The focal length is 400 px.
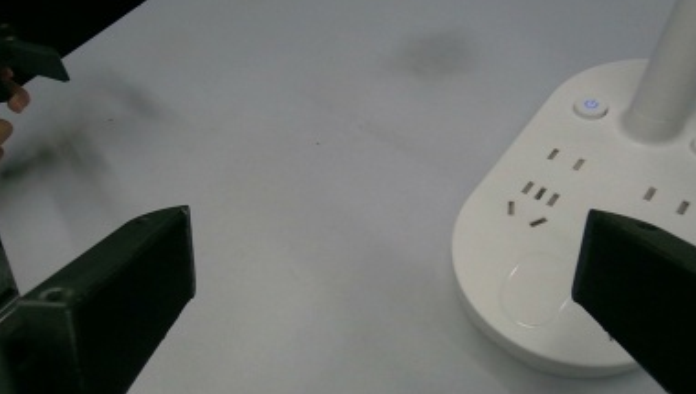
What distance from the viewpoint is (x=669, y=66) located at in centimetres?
15.8

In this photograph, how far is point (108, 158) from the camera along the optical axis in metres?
0.35

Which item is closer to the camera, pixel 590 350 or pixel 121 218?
pixel 590 350

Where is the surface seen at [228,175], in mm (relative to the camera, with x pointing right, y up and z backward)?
(-91, 17, -300)

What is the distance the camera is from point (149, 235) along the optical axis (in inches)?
3.05

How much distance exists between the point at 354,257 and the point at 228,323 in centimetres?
8.4

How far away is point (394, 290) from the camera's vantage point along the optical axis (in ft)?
0.71

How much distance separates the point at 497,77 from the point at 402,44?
8.6 centimetres

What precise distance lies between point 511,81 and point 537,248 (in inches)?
5.49

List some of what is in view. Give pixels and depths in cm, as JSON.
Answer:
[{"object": "small round power button", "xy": [590, 107], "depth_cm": 20.7}]

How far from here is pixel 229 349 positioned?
226mm

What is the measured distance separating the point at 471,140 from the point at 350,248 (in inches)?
4.07

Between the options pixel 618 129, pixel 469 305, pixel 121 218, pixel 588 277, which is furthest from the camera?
pixel 121 218

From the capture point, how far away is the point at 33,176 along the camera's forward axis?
37.1 centimetres

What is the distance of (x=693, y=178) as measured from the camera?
0.576 ft

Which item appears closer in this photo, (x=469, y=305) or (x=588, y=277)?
(x=588, y=277)

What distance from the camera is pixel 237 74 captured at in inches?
14.43

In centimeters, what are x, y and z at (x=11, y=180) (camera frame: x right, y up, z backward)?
(-32.6, 1.6, -37.7)
